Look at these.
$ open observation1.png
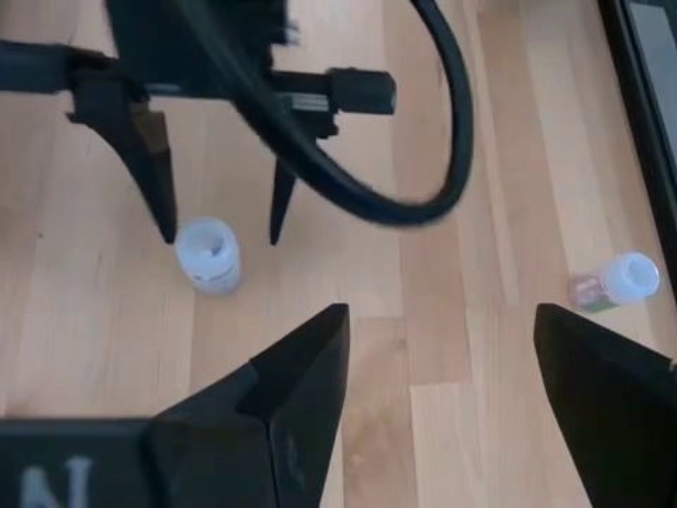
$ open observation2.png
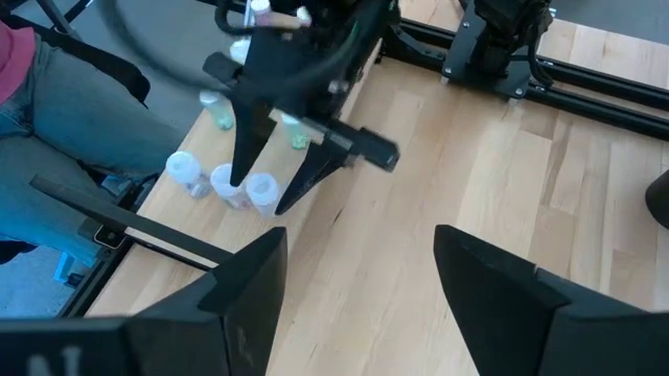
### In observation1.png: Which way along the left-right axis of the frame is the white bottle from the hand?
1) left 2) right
1

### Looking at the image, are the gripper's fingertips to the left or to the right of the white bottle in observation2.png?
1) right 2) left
1

